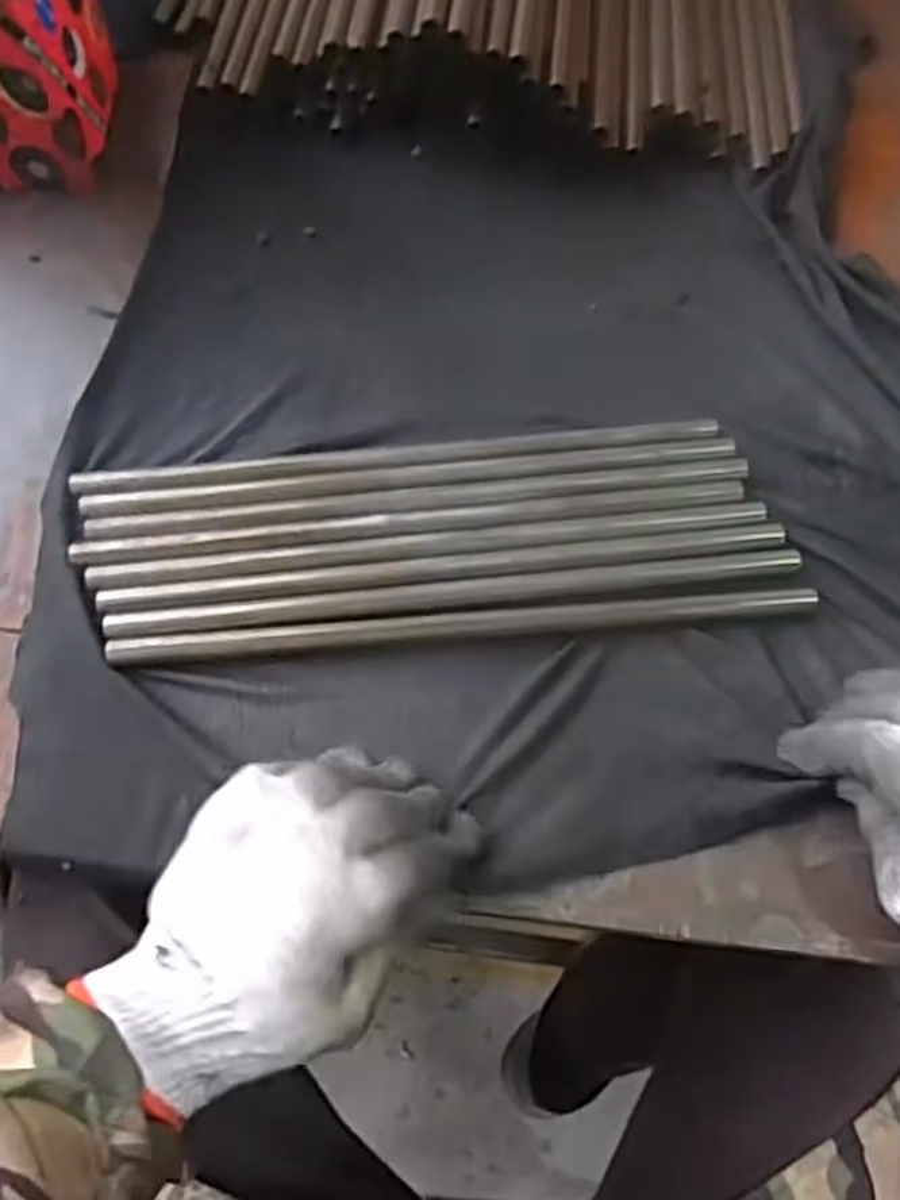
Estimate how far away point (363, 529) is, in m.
0.452
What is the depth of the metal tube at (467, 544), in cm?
45.1
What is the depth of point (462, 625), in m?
0.429
